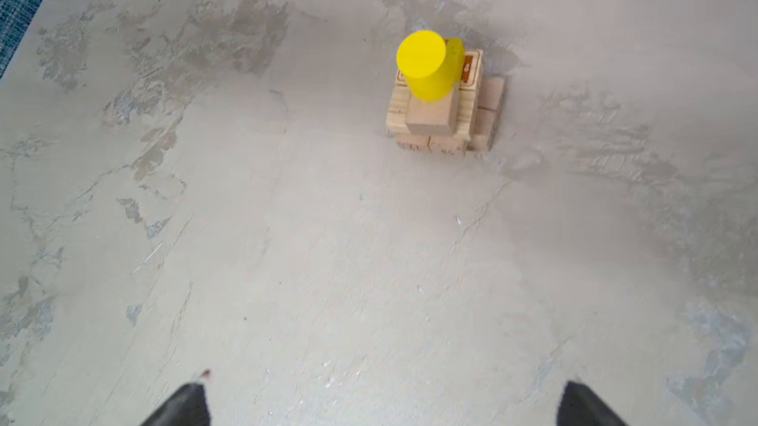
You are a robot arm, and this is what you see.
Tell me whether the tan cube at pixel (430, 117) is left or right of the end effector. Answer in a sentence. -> In the photo, the tan cube at pixel (430, 117) is found to the right of the gripper.
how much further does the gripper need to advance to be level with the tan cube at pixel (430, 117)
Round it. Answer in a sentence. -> Depth-wise, along the approach, the tan cube at pixel (430, 117) lies in front of the fingers by 20 cm.
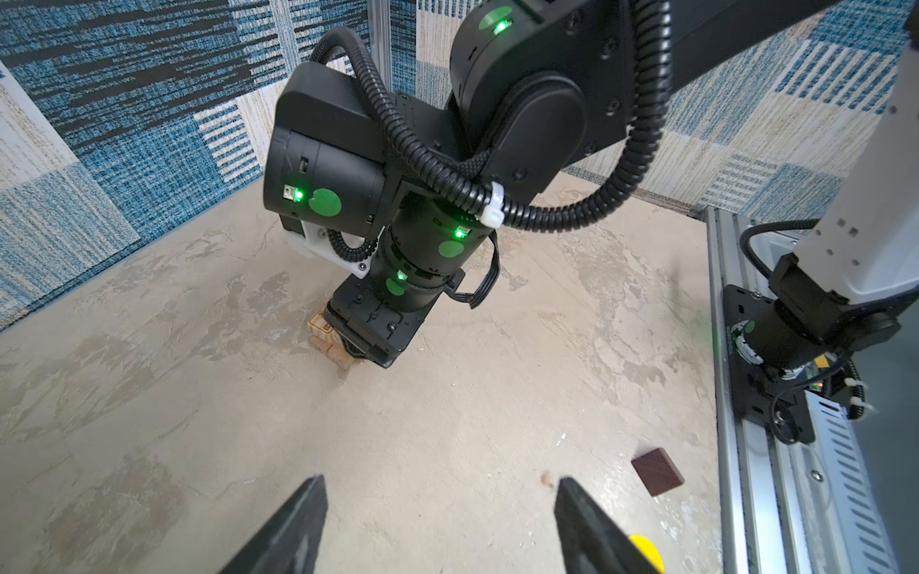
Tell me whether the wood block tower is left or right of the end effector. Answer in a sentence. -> In the photo, the wood block tower is found to the left of the gripper.
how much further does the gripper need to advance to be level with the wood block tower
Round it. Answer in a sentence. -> Depth-wise, along the approach, the wood block tower lies in front of the fingers by 21 cm.
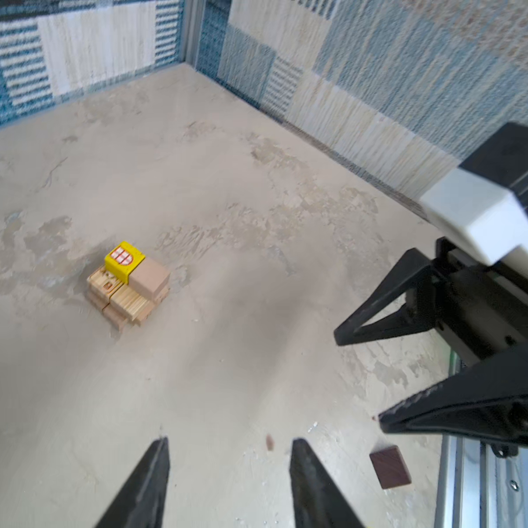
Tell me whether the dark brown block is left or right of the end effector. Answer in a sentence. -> In the photo, the dark brown block is found to the right of the gripper.
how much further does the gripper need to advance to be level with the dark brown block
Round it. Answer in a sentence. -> Depth-wise, along the approach, the dark brown block lies in front of the fingers by 12 cm.
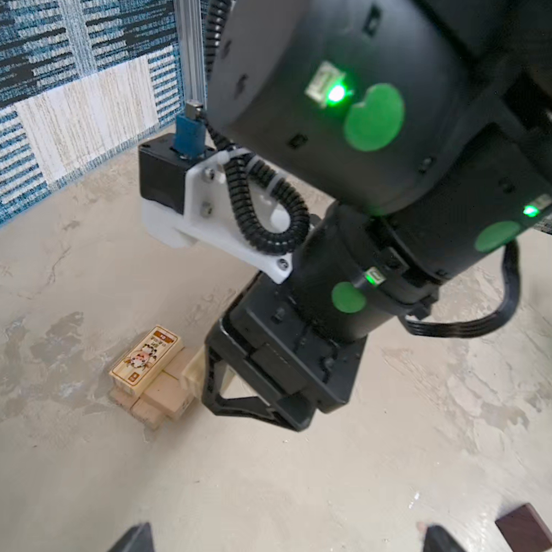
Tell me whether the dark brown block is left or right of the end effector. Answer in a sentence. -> In the photo, the dark brown block is found to the right of the gripper.
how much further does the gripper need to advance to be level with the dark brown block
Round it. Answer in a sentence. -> Depth-wise, along the approach, the dark brown block lies in front of the fingers by 12 cm.
